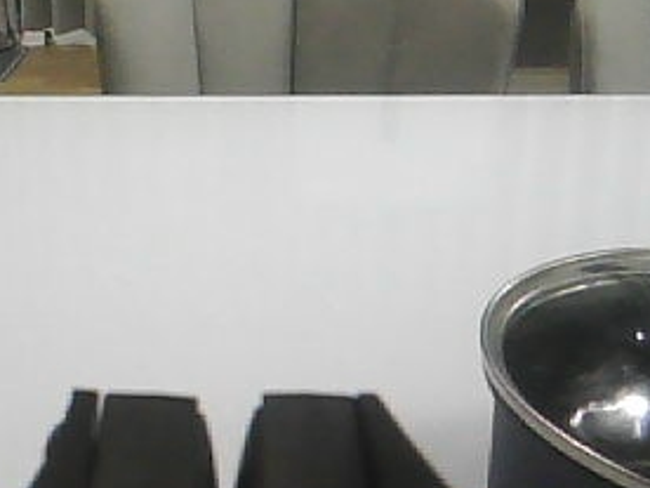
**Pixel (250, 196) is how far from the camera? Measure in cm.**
~72.8 cm

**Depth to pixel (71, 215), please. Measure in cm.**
~69.1 cm

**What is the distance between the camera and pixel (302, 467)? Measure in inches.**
~3.9 in

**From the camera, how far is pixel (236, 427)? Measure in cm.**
~48.9 cm

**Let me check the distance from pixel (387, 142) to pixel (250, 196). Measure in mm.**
~142 mm

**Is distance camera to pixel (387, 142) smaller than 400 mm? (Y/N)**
N

